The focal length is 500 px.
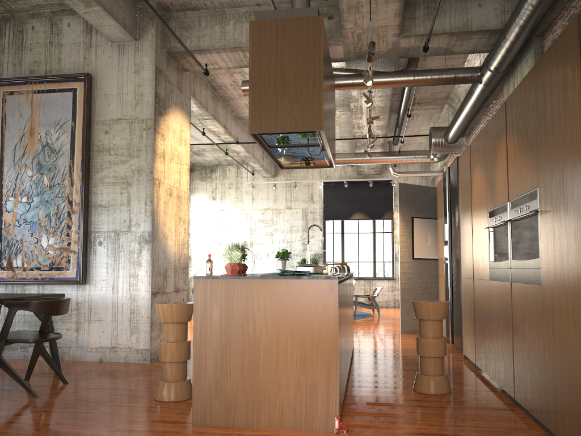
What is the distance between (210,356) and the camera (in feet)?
14.0

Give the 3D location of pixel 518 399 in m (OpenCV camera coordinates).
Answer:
(2.13, 1.54, 4.69)

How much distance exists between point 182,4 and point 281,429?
6283 millimetres

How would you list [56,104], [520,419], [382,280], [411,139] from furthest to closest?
[382,280] > [411,139] > [56,104] > [520,419]

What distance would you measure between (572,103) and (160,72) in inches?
232

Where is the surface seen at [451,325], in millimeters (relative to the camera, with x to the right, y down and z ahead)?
(2661, 1505, 8290)

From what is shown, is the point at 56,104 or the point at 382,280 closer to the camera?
the point at 56,104

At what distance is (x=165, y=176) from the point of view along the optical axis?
7.71 m

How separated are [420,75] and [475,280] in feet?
11.2

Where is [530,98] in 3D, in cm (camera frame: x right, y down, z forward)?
(204, -115, 427)

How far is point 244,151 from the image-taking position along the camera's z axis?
566 inches

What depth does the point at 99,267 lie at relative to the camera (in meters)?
7.30

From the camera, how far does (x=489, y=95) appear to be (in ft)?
29.5

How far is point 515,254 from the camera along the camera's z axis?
4764 mm

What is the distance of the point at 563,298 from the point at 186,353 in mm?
3476

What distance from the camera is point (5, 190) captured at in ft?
24.8

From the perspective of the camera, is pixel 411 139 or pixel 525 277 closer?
pixel 525 277

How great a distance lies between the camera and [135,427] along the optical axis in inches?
166

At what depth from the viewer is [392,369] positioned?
6.60 meters

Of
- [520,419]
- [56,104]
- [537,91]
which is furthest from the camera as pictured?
[56,104]

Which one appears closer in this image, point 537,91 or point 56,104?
point 537,91

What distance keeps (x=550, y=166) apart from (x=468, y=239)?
10.6ft

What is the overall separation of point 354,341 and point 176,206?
13.2 ft
